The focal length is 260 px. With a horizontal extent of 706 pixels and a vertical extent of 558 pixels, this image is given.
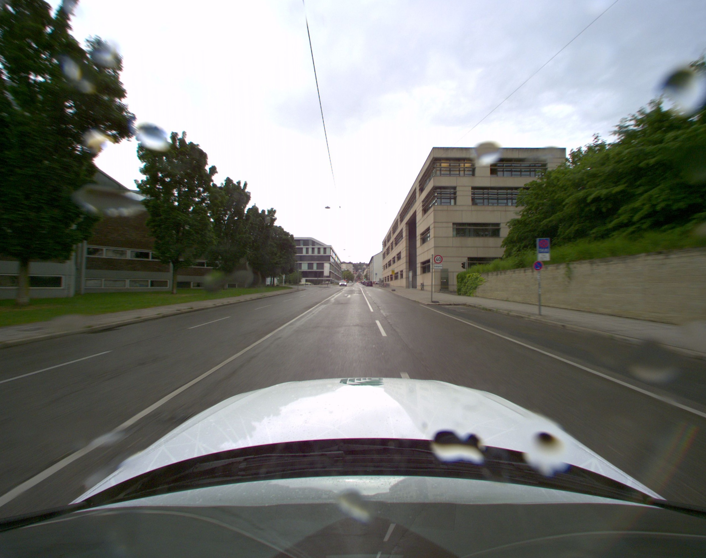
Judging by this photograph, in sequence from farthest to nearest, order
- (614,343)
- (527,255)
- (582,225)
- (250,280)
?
(250,280) > (527,255) > (582,225) > (614,343)

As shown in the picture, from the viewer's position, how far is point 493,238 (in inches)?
1271

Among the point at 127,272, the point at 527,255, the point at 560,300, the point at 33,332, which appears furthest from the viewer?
the point at 127,272

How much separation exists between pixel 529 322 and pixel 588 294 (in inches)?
155

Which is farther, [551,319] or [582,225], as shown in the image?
[582,225]

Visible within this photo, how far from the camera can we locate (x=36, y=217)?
40.2 ft

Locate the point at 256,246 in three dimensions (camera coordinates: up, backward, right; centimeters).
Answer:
(495, -4312, -1656)

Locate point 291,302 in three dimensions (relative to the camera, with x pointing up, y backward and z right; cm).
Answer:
(-174, -1845, -467)

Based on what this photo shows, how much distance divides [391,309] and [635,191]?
12772 mm

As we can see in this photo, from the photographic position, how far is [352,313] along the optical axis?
12.2 meters

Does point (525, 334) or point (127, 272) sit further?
point (127, 272)

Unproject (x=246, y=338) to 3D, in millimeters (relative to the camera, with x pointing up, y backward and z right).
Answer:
(-1598, -7005, -2969)

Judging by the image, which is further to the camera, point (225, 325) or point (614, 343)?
point (225, 325)

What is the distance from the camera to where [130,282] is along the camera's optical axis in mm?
25991

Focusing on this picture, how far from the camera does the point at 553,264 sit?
44.8ft

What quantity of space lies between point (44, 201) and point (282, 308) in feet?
39.2

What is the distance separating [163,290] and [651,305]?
35.8 metres

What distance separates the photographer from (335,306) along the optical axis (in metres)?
15.5

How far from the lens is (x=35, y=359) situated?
543 centimetres

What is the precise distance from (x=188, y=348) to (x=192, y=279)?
35.3 metres

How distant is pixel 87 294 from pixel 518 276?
2993 cm

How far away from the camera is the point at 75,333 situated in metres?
8.19

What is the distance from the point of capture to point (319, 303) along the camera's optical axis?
1763 cm
